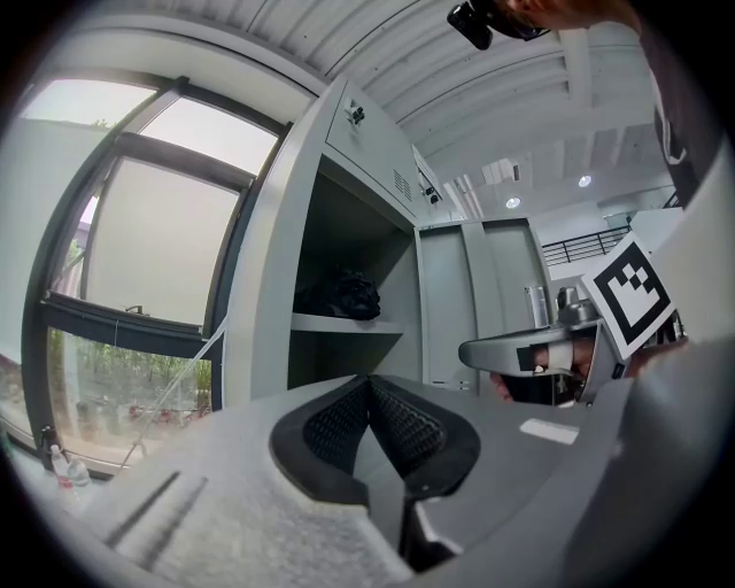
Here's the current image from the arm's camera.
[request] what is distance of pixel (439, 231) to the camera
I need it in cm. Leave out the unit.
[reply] 34.6
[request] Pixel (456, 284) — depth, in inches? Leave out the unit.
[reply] 12.2
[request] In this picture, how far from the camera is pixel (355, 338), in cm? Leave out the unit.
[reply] 45.3
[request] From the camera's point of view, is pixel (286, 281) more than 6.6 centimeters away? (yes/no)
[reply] yes
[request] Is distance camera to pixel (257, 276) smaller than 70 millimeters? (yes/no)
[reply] no
